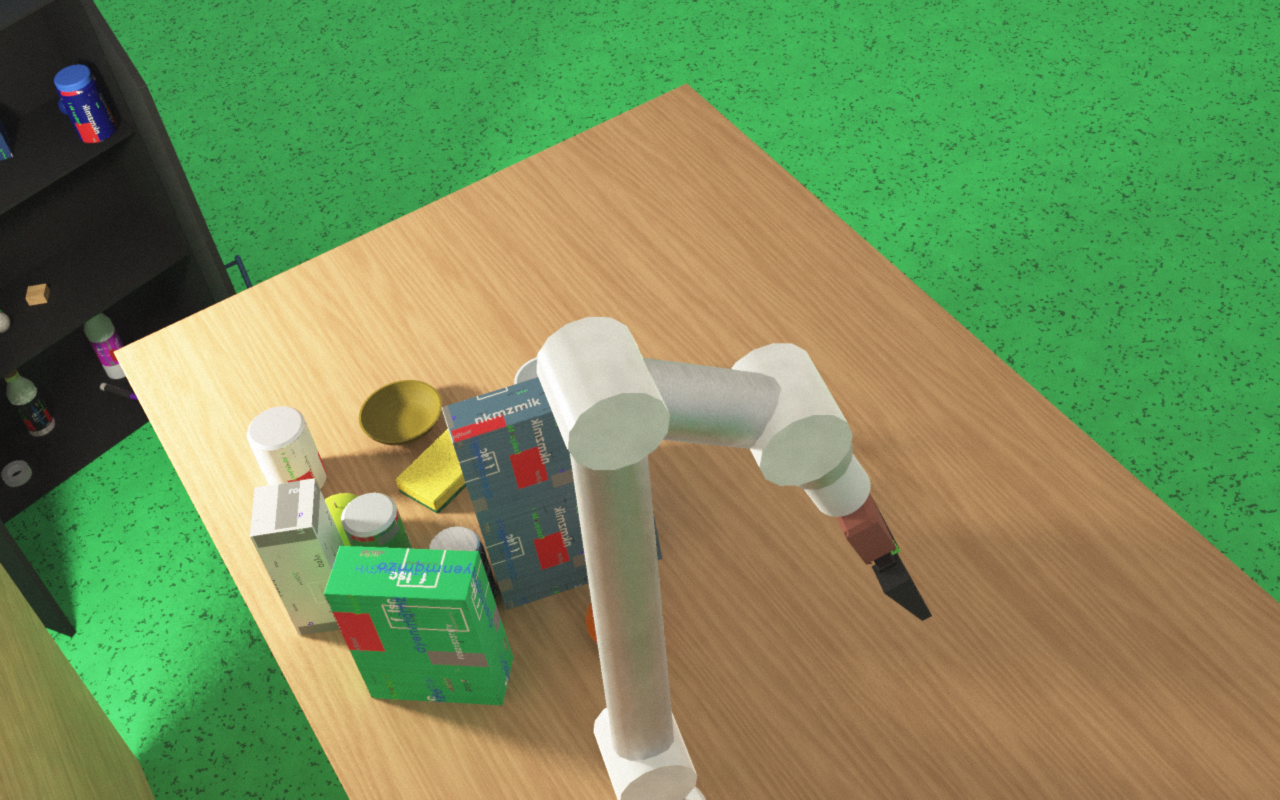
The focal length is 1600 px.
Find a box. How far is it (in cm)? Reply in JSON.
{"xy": [297, 549], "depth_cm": 178.9}
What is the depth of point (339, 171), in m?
3.967
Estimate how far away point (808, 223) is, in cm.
229.1
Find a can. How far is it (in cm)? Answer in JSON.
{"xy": [285, 447], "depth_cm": 197.6}
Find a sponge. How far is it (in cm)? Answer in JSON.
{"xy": [433, 476], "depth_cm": 201.9}
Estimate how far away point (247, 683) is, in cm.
295.3
